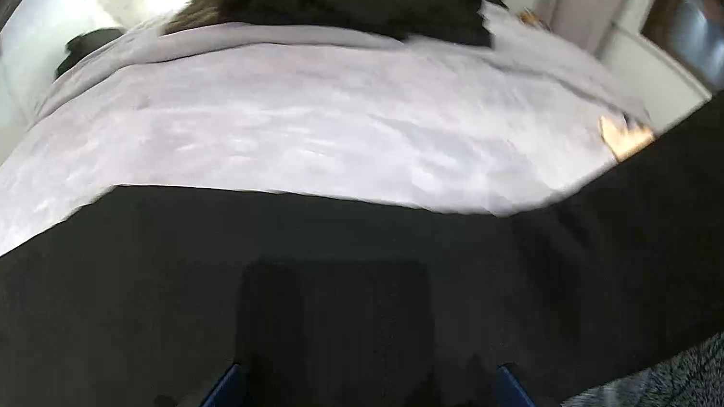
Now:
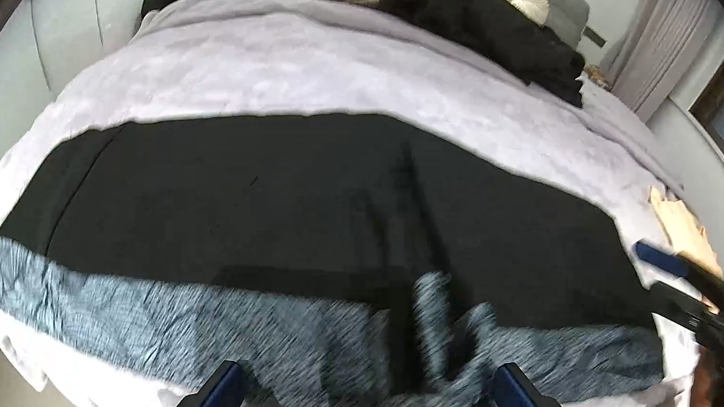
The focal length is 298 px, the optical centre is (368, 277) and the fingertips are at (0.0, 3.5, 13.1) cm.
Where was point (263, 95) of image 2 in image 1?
[71, 191]
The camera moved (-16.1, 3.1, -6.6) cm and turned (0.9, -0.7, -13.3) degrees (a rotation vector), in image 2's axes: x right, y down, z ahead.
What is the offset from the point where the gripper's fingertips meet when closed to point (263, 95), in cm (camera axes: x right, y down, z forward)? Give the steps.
Same point in image 1: (71, 191)
Lens distortion: too large to triangulate
Depth ≈ 22.3 cm
Right of the camera ≈ -9.7 cm
Down from the camera ≈ -16.6 cm
From the fingertips = (right, down, depth) - fingertips = (-9.7, -16.6, 22.3) - (0.0, 3.5, 13.1) = (-9.7, -20.1, 9.2) cm
Between the fingers? no
